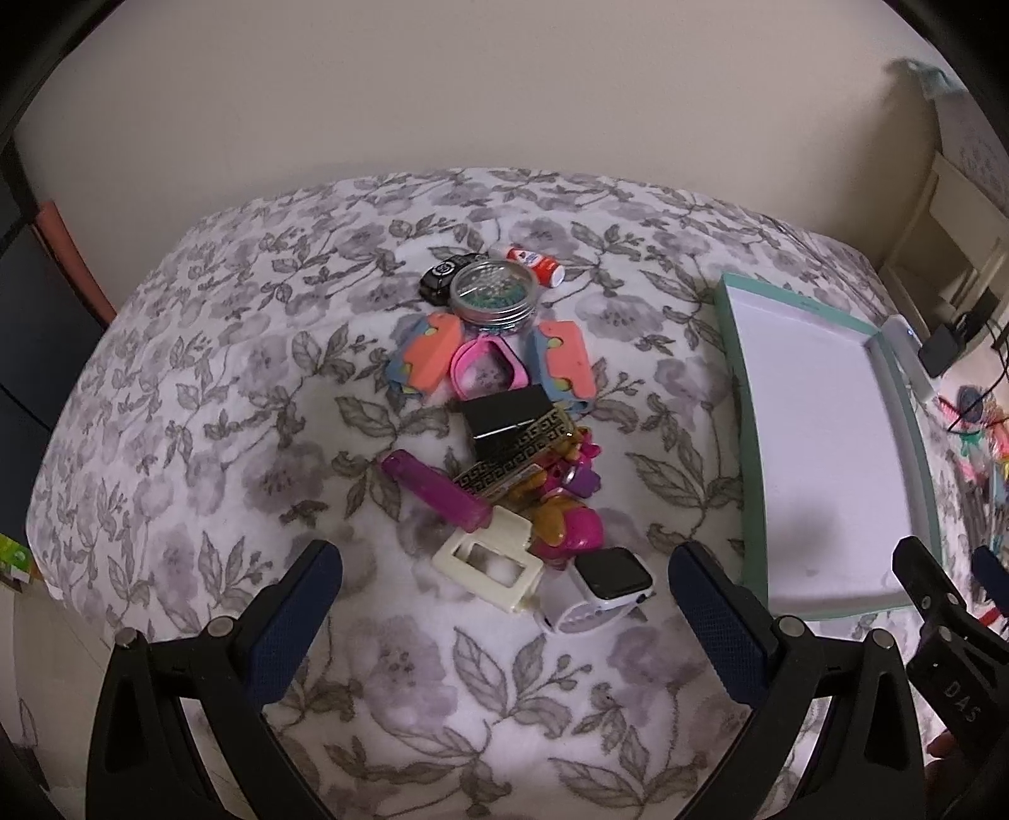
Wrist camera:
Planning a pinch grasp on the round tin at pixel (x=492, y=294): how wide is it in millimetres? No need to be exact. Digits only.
67
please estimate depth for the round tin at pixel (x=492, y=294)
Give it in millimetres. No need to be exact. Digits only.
289
